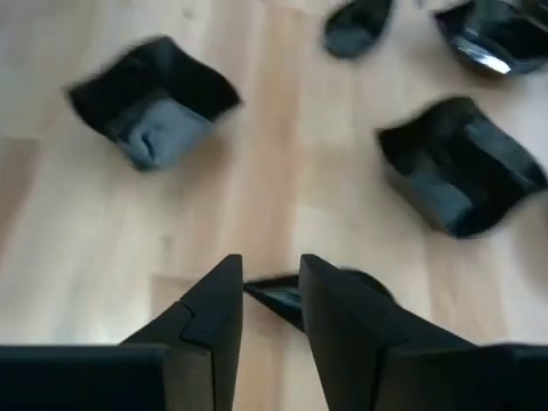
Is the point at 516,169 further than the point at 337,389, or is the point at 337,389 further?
the point at 516,169

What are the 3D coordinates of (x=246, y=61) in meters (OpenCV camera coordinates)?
(-0.023, -0.117, 0.299)

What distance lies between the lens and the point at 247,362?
20.1 centimetres

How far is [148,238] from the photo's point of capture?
0.731 feet

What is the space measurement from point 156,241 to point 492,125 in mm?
230

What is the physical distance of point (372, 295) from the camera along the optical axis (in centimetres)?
8.0

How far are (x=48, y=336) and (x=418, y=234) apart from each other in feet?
0.759

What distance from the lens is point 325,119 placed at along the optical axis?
0.283m

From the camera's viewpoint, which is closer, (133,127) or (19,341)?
(19,341)

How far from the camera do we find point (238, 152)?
10.21 inches

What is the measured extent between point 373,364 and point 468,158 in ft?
0.802

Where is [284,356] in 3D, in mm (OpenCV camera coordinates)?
(6, 84, 205)

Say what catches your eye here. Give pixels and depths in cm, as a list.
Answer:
- dark pointed plate [271,298]: 20.3 cm

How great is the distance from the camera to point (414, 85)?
31.2 cm

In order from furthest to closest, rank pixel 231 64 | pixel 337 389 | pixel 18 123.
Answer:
pixel 231 64, pixel 18 123, pixel 337 389

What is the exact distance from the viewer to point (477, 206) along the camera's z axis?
10.35 inches

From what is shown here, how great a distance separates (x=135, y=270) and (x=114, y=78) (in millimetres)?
128

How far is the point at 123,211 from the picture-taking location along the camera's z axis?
8.96 inches
